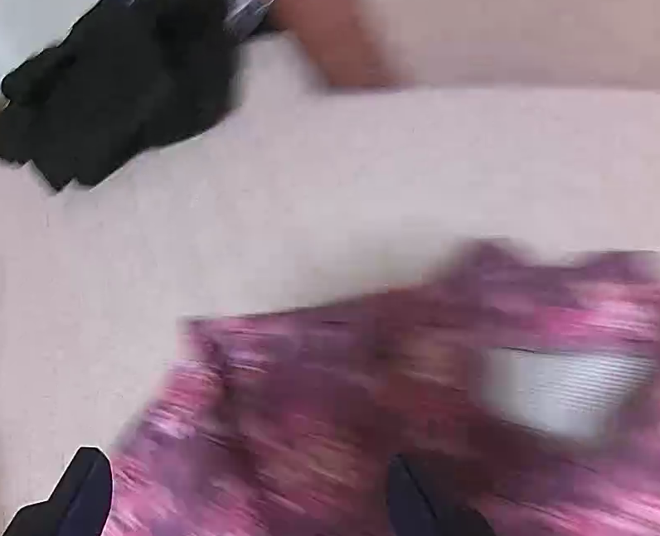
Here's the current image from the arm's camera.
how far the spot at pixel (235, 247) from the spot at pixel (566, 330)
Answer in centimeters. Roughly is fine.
Around 17 centimeters
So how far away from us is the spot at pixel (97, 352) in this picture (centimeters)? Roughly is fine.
Around 26 centimeters
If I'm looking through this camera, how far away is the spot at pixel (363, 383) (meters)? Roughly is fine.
Around 0.20 meters
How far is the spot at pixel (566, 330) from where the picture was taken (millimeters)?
Around 173 millimeters
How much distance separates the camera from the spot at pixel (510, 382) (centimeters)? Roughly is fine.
Around 17 centimeters
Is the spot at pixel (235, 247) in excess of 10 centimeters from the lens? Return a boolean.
True
